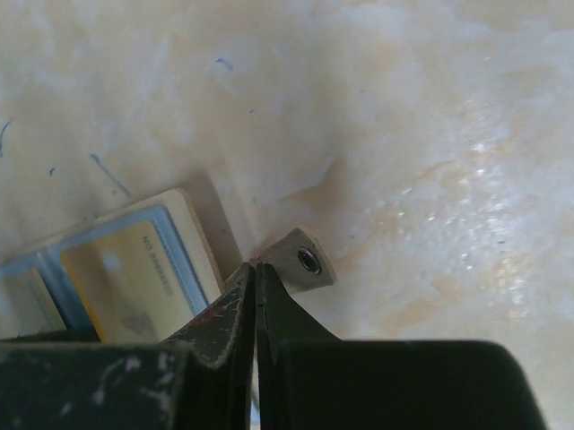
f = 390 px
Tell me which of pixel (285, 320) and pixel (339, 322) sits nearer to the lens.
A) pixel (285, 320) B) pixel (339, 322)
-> A) pixel (285, 320)
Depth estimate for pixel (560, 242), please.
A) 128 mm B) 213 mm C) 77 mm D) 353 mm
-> A) 128 mm
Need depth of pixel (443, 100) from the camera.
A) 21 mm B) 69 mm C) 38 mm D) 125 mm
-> D) 125 mm
